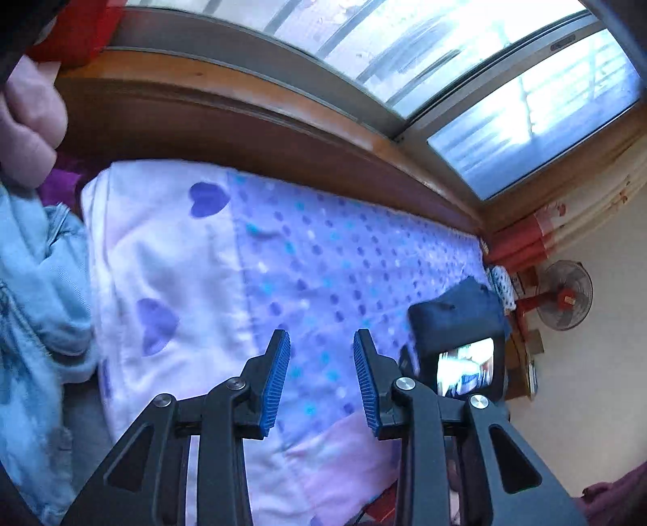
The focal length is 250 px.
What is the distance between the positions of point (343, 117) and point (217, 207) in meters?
0.257

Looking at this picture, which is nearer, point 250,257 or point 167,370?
point 167,370

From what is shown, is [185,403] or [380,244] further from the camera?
[380,244]

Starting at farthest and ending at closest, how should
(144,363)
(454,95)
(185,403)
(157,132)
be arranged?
1. (454,95)
2. (157,132)
3. (144,363)
4. (185,403)

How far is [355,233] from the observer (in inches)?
14.21

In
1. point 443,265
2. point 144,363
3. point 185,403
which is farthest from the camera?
point 443,265

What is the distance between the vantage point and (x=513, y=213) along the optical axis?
841 mm

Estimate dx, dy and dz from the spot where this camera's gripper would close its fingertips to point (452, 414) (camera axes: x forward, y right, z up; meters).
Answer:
(-0.065, 0.043, -0.012)

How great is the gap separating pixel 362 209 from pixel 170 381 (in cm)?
36.1

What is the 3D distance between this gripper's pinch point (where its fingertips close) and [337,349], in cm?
13.7

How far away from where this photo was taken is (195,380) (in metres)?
0.154

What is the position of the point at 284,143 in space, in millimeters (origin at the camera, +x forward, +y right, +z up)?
(259, -46, 150)

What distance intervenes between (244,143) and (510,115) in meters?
0.906

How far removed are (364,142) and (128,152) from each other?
1.033ft

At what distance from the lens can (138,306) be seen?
0.448ft

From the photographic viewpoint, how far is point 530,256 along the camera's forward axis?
95.5cm

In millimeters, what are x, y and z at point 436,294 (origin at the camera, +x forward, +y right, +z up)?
(480, 235, -45)

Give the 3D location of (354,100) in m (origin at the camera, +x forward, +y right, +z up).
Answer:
(0.354, 0.054, 0.300)

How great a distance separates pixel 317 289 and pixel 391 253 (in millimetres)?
185

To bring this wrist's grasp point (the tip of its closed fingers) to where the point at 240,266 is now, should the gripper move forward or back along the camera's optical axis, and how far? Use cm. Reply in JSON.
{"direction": "forward", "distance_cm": 7.8}

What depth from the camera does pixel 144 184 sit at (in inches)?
6.49

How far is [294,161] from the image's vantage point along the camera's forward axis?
0.287m

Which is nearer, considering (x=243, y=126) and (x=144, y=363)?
(x=144, y=363)

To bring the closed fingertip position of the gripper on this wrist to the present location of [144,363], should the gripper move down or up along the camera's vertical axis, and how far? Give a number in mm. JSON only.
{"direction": "down", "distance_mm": 28}

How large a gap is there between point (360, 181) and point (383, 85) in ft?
0.910

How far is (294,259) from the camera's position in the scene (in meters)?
0.263

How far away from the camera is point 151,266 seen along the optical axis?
0.152 m
